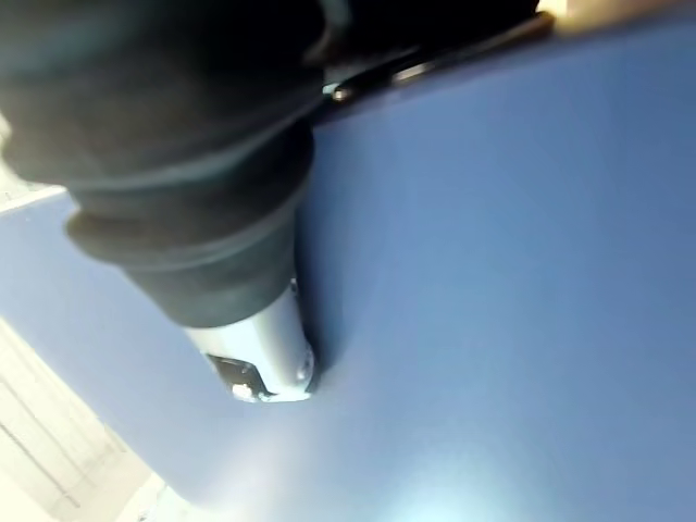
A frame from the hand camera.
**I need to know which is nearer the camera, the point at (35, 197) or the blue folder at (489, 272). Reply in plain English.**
The blue folder at (489, 272) is the nearer one.

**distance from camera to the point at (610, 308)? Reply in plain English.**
Maybe 6.9 cm.

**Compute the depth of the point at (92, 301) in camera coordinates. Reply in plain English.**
Depth: 13.8 cm.

